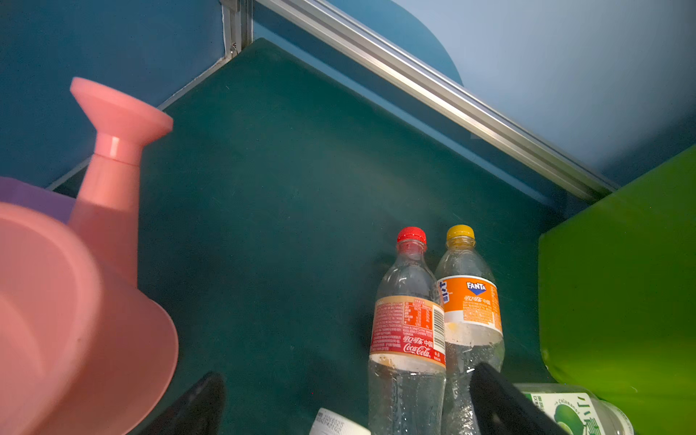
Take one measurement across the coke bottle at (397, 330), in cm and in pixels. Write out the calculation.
True size ≈ 5.7 cm
Edges: (372, 330), (443, 330)
Size in the image = 443 − 372 = 71 px
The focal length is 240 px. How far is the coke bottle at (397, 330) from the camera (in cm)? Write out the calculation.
Distance = focal length × true size / size in the image = 240 × 5.7 / 71 = 19.3 cm
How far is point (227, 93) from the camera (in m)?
0.308
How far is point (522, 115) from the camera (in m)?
0.355
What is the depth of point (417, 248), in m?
0.246
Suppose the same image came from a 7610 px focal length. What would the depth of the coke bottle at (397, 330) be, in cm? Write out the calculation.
Distance = focal length × true size / size in the image = 7610 × 5.7 / 71 = 610.9 cm
